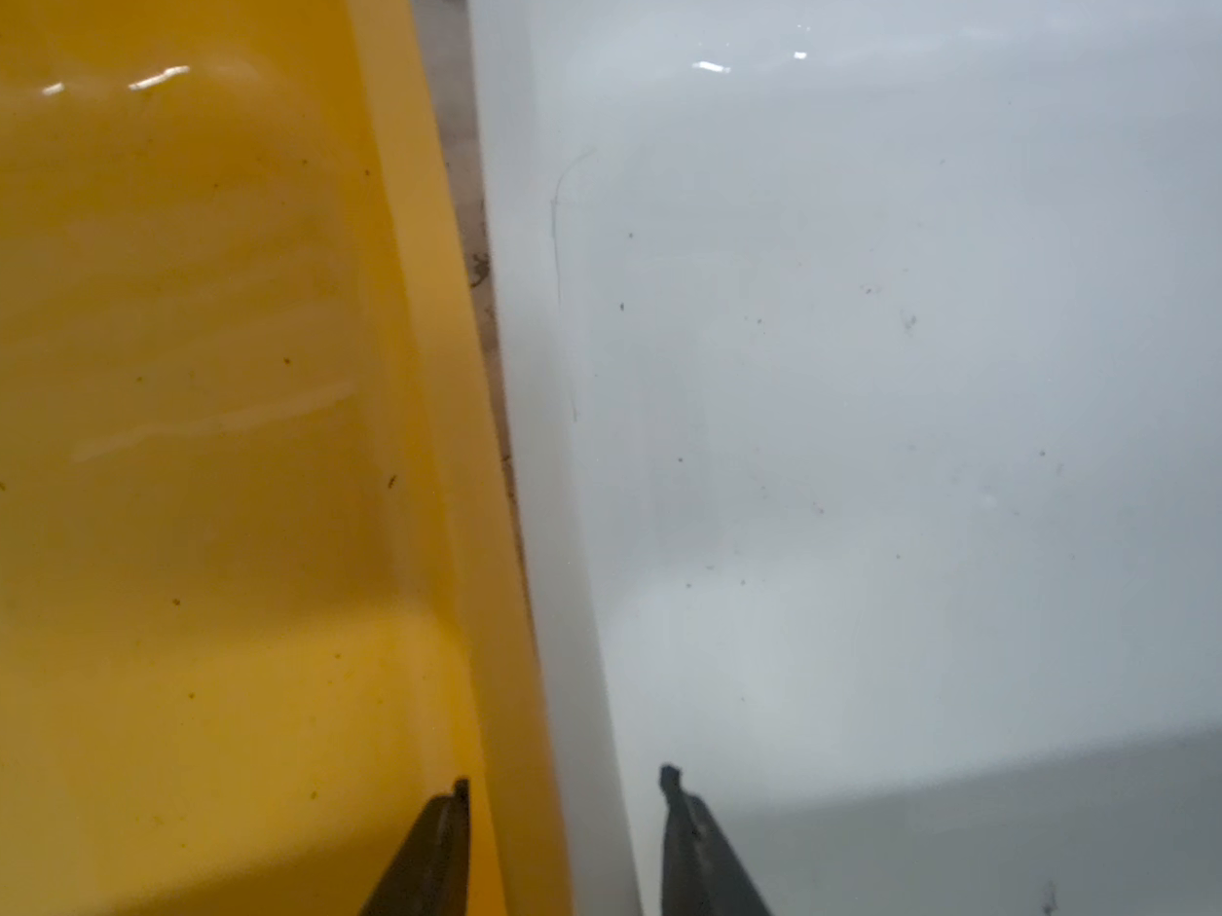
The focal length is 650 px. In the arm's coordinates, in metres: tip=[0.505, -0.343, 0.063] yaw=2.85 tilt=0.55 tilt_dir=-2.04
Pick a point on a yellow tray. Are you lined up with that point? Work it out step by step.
Yellow tray: at (66, 639)
Going straight down, the gripper lands at: (551, 826)
Error right in the image ≈ -0.095 m
Error up in the image ≈ 0.020 m
Image right, in the arm's axes = (cos(yaw), sin(yaw)) = (cos(2.85), sin(2.85)) = (-0.958, 0.287)
Image up, in the arm's axes = (-sin(yaw), cos(yaw)) = (-0.287, -0.958)
Move = error right · image right + error up · image up = -0.095 · (-0.958, 0.287) + 0.020 · (-0.287, -0.958) = (0.085, -0.046) m
Target = tip + move = (0.505, -0.343) + (0.085, -0.046) = (0.590, -0.389) m
Length of the move = √(0.085² + (-0.046)²) = 0.097 m
Lined up (within 0.02 m)? 0.097 ≥ 0.02, so no
